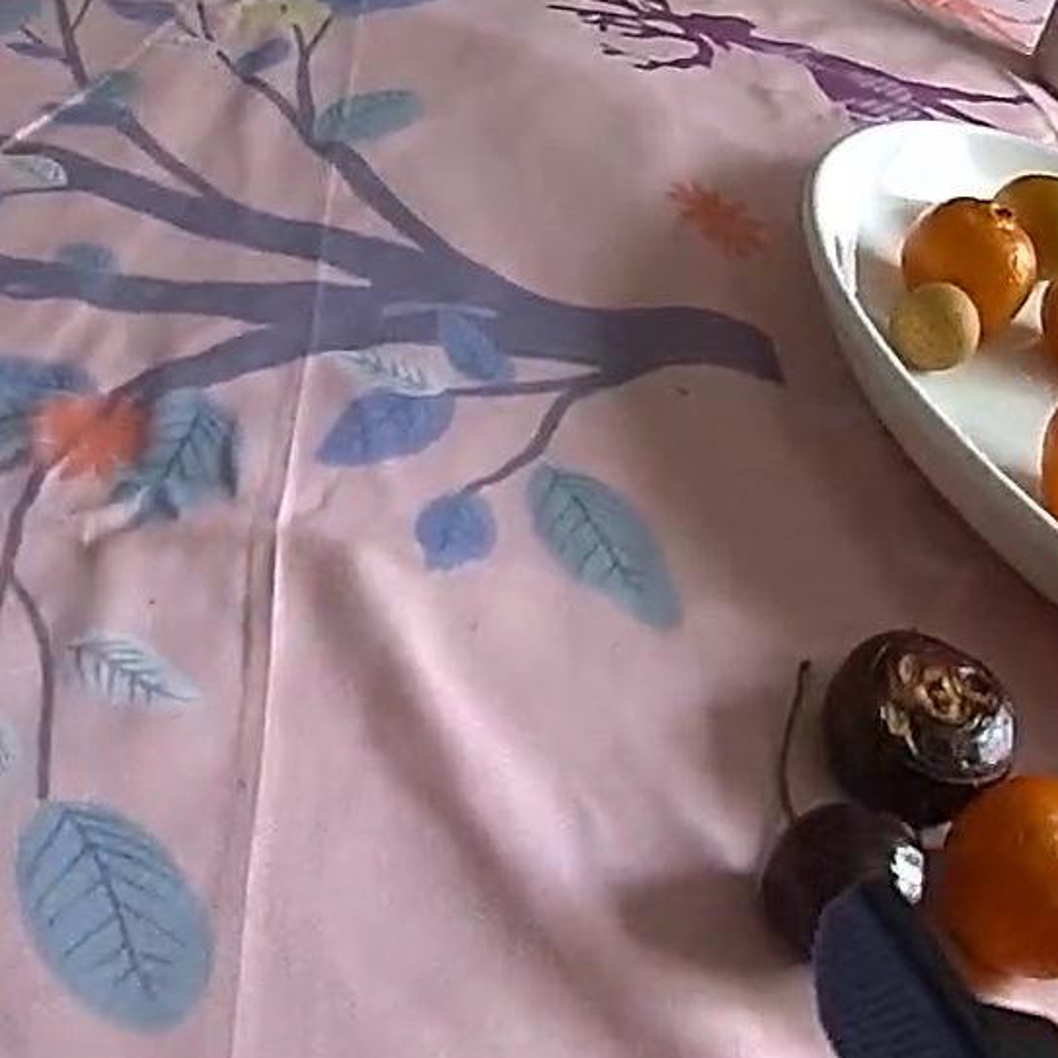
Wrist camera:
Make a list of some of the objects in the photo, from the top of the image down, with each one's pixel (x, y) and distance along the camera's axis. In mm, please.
orange tangerine: [981, 248]; 296 mm
black dried fruit: [918, 727]; 204 mm
dark cherry: [831, 850]; 187 mm

